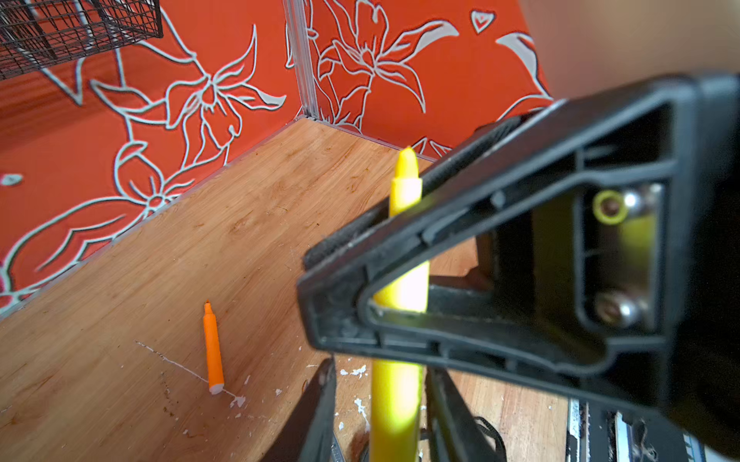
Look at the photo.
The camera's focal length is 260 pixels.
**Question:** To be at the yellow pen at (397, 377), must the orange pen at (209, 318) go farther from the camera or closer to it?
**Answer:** closer

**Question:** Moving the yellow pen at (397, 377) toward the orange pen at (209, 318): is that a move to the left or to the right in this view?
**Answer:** left

